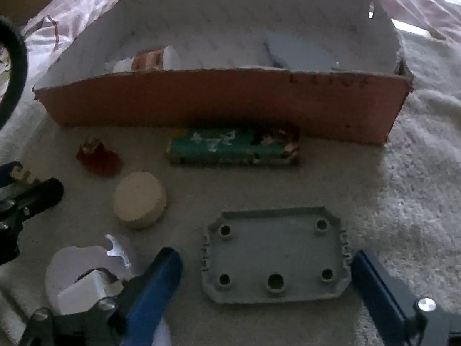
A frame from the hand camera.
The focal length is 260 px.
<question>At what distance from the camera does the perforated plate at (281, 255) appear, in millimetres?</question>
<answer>113 millimetres</answer>
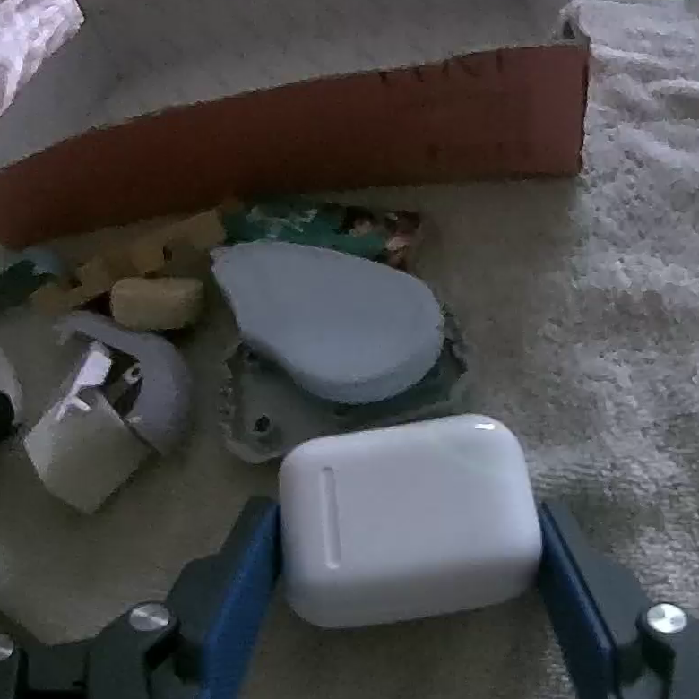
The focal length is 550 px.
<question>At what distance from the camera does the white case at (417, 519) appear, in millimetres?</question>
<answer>105 millimetres</answer>
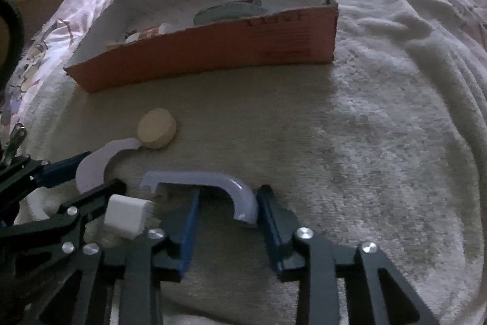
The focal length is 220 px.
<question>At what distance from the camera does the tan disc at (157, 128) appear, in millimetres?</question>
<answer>153 millimetres</answer>
